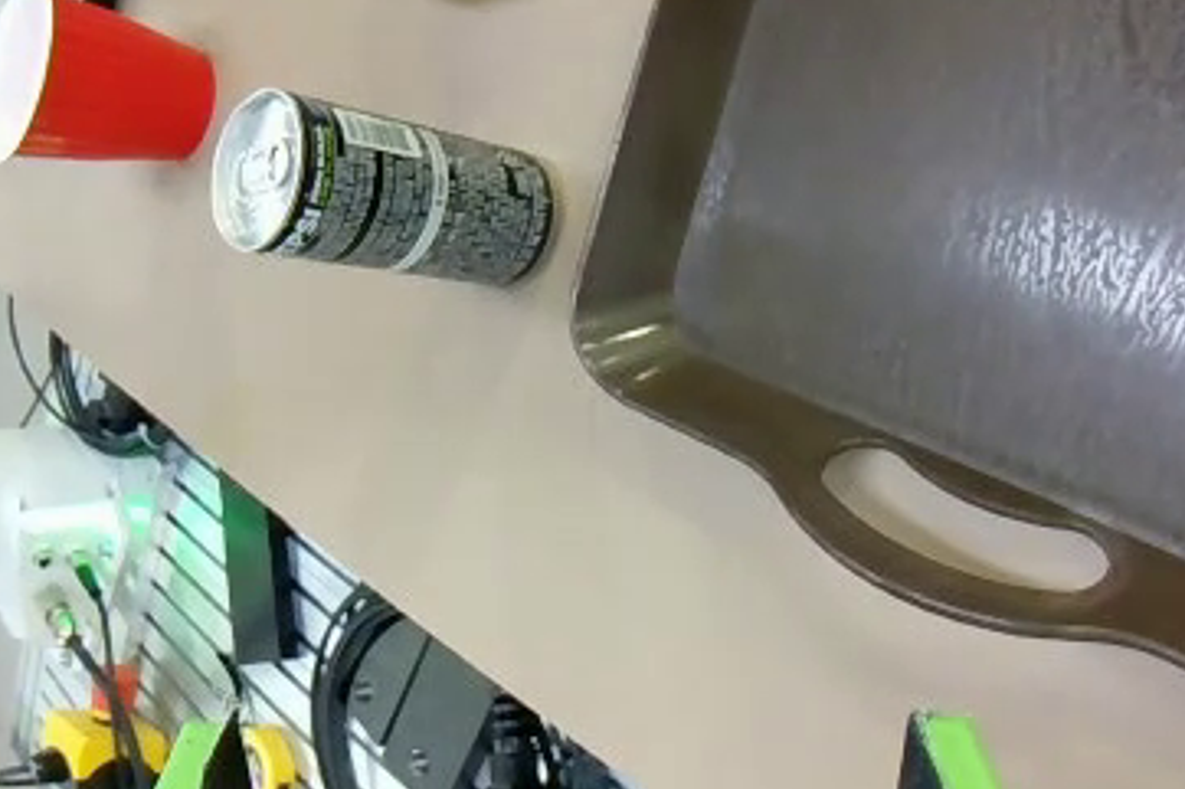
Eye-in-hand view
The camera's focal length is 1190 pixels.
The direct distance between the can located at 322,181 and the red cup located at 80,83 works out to 27.1 cm.
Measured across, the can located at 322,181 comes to 4.8 cm.
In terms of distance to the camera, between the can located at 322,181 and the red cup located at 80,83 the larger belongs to the red cup.
